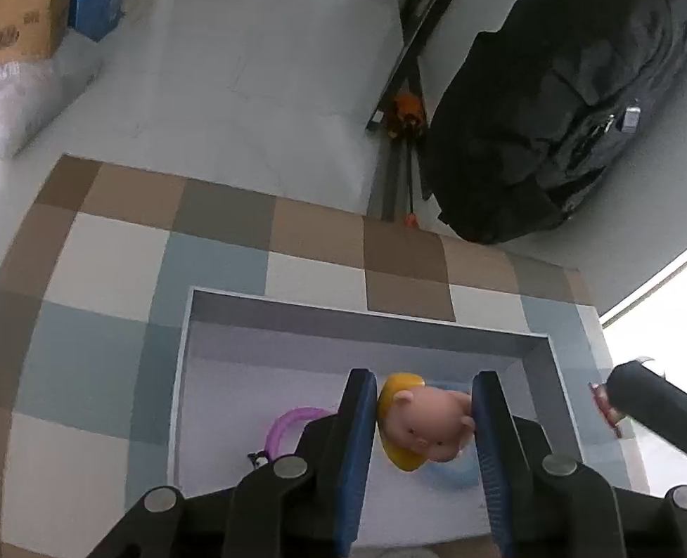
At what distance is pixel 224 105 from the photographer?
1.010 meters

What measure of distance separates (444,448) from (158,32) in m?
1.424

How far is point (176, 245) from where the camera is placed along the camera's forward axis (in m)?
0.246

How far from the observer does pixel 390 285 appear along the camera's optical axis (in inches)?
11.19

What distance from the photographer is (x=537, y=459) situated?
7.5cm

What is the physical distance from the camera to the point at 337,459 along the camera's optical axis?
8.3 cm

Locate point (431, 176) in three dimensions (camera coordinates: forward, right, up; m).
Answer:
(0.612, 0.126, 0.151)

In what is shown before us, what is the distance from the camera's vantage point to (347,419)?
9.5cm

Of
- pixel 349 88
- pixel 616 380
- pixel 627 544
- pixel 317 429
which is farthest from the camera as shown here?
pixel 349 88

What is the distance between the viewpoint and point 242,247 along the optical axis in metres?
0.263

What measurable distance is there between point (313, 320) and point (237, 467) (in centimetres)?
8.0

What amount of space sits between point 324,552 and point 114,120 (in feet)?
3.416

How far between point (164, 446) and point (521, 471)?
16.7 cm

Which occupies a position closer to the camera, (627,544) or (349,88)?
(627,544)

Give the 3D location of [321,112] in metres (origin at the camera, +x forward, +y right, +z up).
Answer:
(1.118, -0.070, 0.448)

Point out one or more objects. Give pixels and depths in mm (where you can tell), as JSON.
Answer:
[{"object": "black bag", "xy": [570, 95], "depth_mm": 374}, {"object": "shallow grey box", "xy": [328, 344], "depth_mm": 206}, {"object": "purple ring", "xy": [288, 421]}, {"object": "light-blue ring", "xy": [450, 478]}]

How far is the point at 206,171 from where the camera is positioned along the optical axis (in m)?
0.870

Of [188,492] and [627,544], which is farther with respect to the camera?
[188,492]
